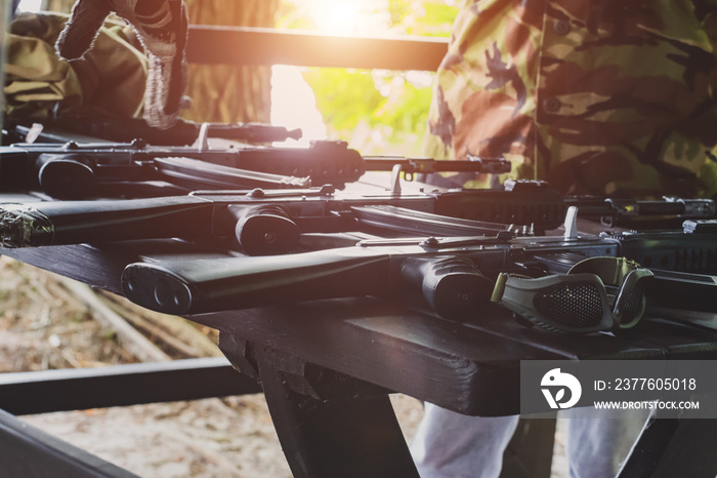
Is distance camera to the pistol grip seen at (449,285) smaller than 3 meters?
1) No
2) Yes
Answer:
2) Yes
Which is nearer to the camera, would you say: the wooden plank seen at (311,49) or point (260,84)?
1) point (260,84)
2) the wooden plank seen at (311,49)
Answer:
2) the wooden plank seen at (311,49)
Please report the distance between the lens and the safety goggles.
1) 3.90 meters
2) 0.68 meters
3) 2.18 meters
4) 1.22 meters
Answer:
4) 1.22 meters
